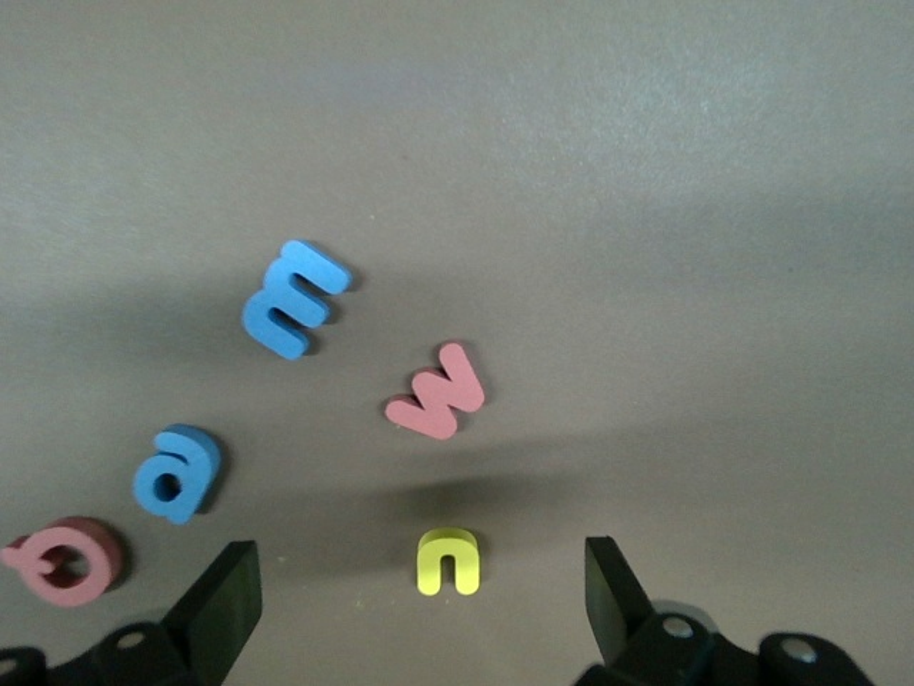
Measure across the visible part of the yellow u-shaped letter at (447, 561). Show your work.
True size ~ 2.3 cm
Edges: (417, 561), (479, 561)
Apparent size = 479 - 417 = 62 px
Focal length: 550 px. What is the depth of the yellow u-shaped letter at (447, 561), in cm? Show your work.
Depth = focal length * true size / apparent size = 550 * 2.3 / 62 = 20.4 cm
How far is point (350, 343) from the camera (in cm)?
19.7
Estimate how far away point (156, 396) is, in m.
0.198
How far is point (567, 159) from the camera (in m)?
0.186
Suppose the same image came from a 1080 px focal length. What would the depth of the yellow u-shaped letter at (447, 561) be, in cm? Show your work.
Depth = focal length * true size / apparent size = 1080 * 2.3 / 62 = 40.1 cm
